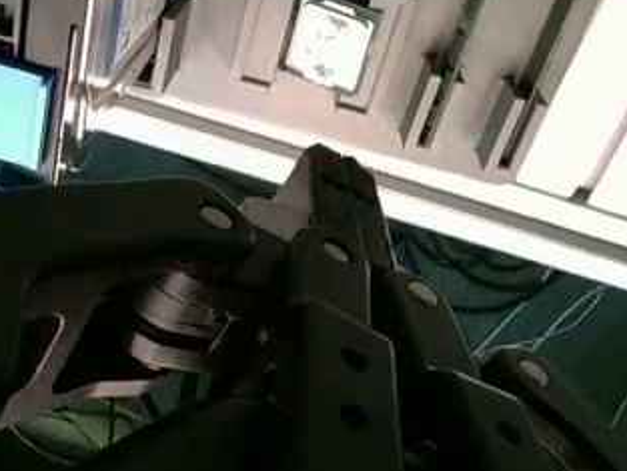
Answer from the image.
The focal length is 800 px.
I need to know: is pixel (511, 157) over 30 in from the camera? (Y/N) N
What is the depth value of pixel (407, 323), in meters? 0.118 m
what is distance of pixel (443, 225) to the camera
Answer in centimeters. 39.1 cm
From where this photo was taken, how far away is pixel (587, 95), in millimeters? 355 mm
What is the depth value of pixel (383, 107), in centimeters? 34.9 cm
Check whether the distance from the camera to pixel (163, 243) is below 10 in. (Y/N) Y
